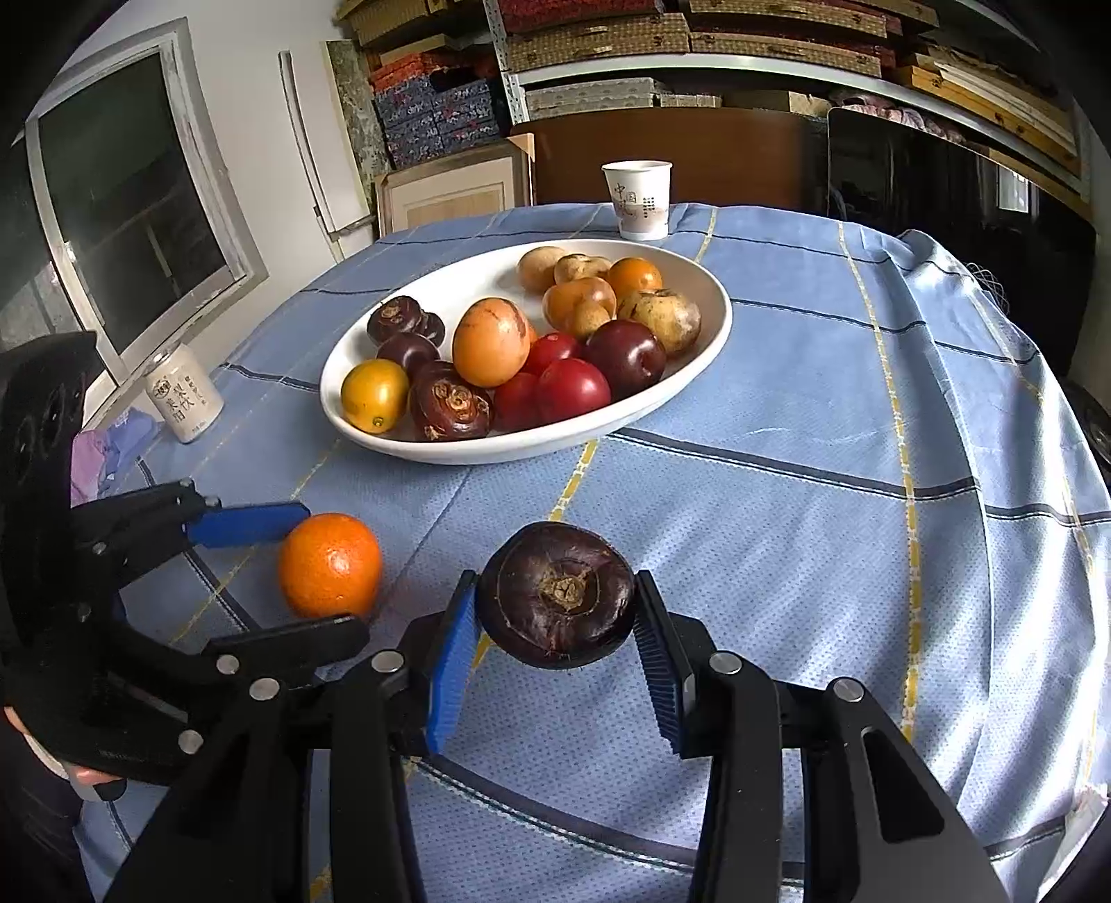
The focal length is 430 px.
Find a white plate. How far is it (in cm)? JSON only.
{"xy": [449, 290], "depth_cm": 32.7}
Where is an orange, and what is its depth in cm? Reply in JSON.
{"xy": [330, 562], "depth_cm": 13.8}
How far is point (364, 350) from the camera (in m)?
0.279
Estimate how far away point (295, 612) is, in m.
0.137
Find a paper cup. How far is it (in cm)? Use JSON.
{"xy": [638, 186], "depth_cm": 35.3}
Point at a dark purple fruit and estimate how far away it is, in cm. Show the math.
Pixel: (553, 597)
Opposite edges: (503, 545), (610, 652)
Size in the image = sqrt((610 - 503)**2 + (652 - 545)**2) = 151 px
Physical size ~ 4.1 cm
Distance = focal length * physical size / size in the image = 430 * 4.1 / 151 = 11.7 cm
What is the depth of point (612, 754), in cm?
11.6
